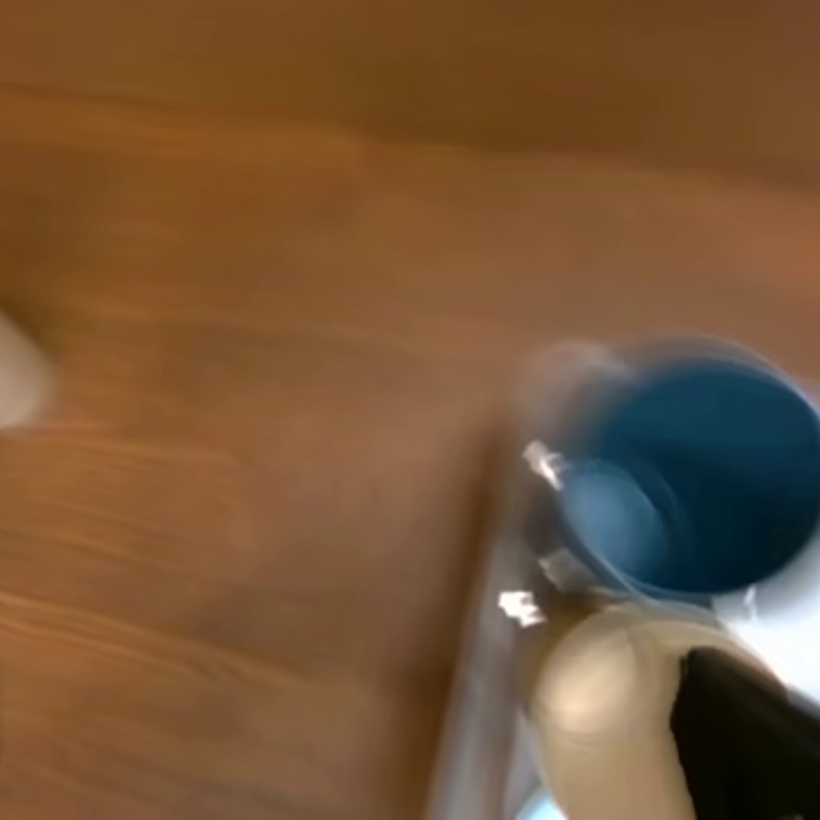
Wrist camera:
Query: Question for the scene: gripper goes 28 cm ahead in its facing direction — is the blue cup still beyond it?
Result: No.
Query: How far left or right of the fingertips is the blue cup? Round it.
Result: 14 cm to the right.
